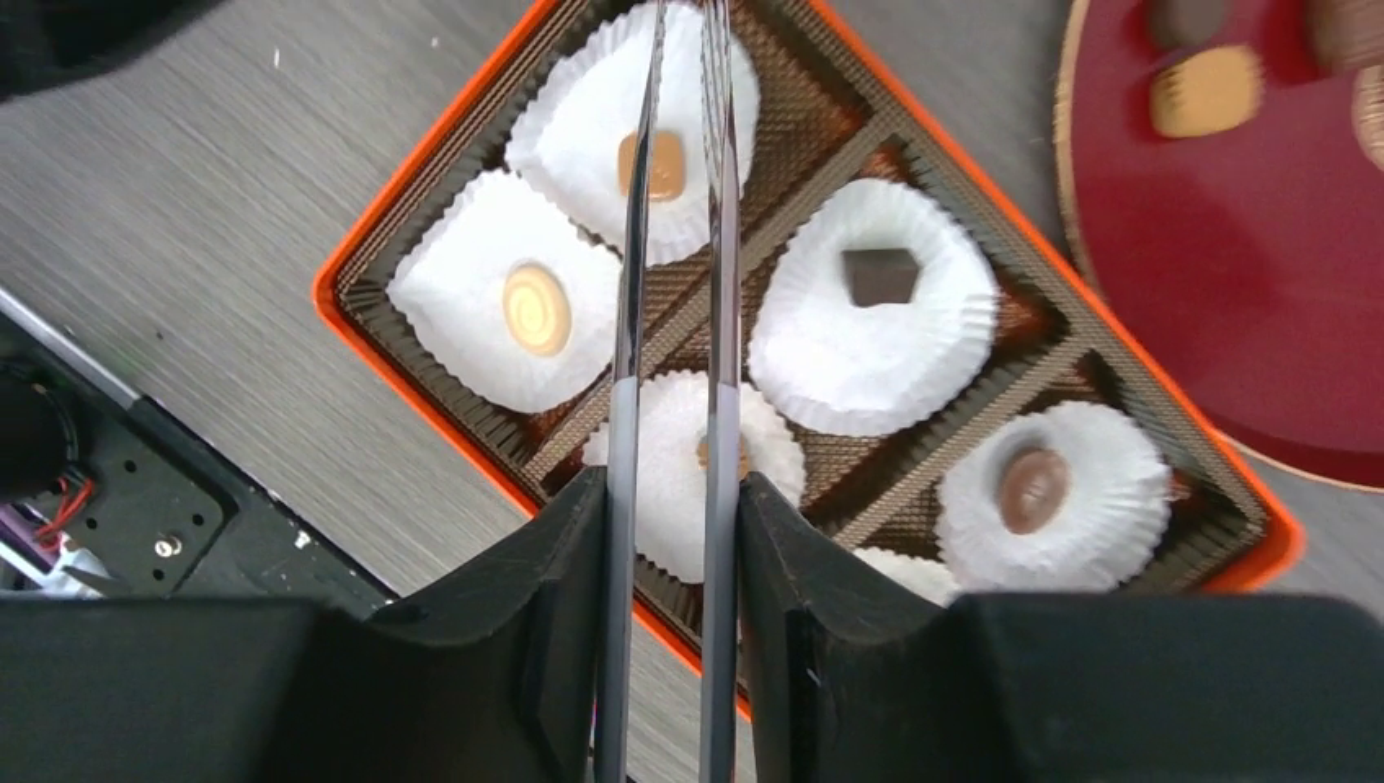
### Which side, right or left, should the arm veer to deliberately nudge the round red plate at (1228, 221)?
Right.

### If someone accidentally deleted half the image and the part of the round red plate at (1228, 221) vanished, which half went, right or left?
Right.

